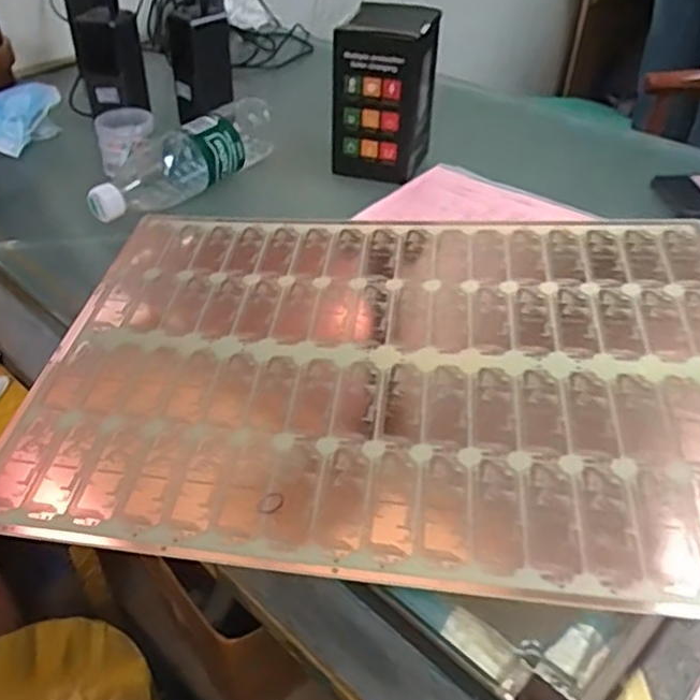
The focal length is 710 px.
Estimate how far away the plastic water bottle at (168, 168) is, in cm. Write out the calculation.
Edges: (89, 209), (270, 118)
Physical span ≈ 20.5 cm
Span in the image = √((270 - 89)² + (209 - 118)²) = 203 px
Distance = focal length · physical span / span in the image = 710 · 20.5 / 203 = 71.7 cm
